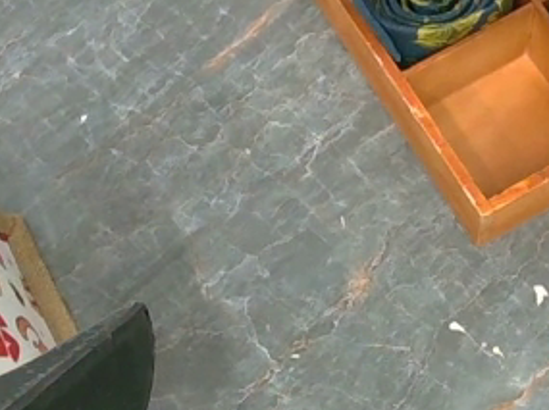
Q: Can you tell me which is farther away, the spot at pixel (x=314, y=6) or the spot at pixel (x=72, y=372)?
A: spot at pixel (x=314, y=6)
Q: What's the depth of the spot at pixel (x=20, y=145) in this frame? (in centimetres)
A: 47.8
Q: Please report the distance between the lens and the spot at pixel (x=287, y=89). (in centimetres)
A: 45.5
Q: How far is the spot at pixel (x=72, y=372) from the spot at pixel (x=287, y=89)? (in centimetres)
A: 35.3
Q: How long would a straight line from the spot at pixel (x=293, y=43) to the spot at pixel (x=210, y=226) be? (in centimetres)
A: 12.5
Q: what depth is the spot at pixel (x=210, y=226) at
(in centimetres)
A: 43.2
